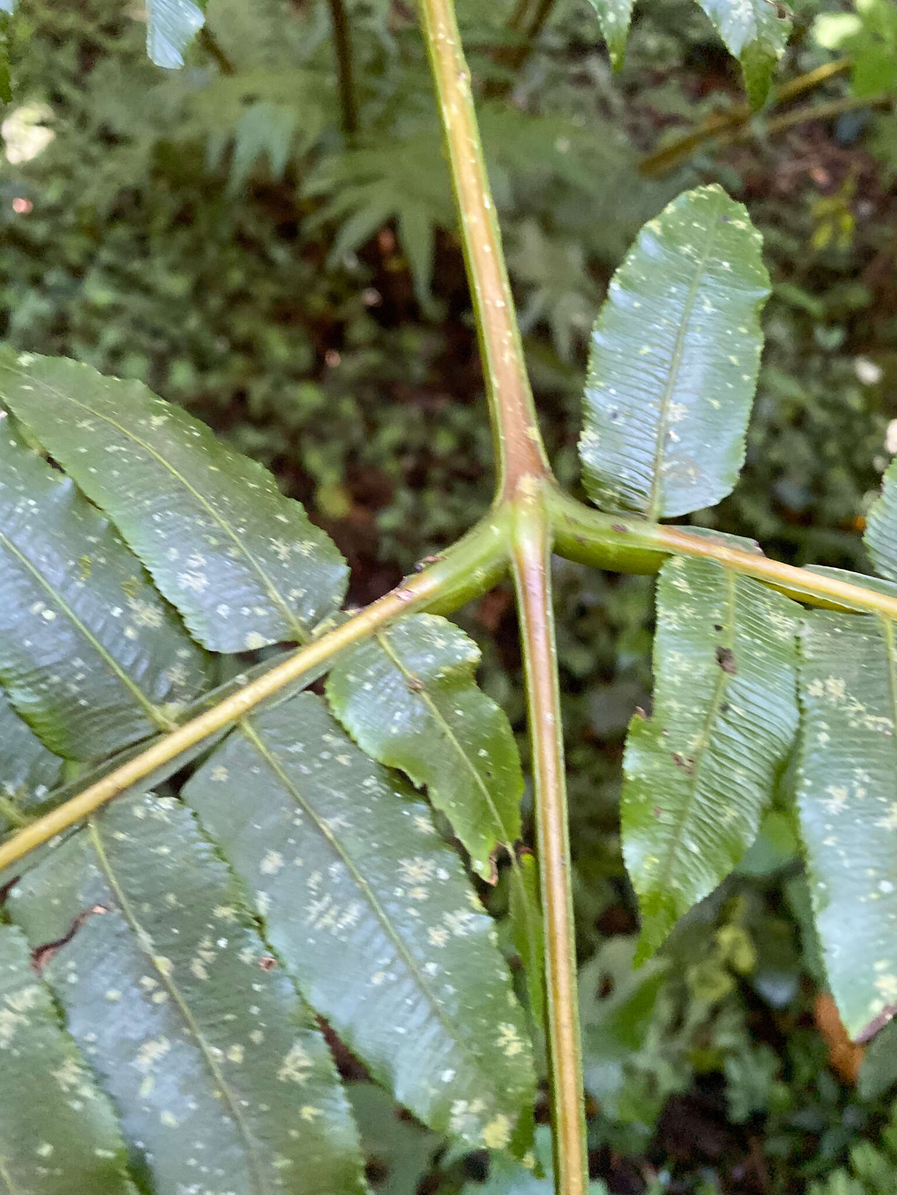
1. How wide should I open the fingers to get around the narrow elongated leaflet at pixel x=371, y=915? Round it.
The narrow elongated leaflet at pixel x=371, y=915 is approximately 4 centimeters in width.
2. The length of the narrow elongated leaflet at pixel x=371, y=915 is what? Round it.
The estimated length of the narrow elongated leaflet at pixel x=371, y=915 is 10 centimeters.
3. How far away does the narrow elongated leaflet at pixel x=371, y=915 sit from the point where this was shot? Round it.
The narrow elongated leaflet at pixel x=371, y=915 is at a depth of 22 centimeters.
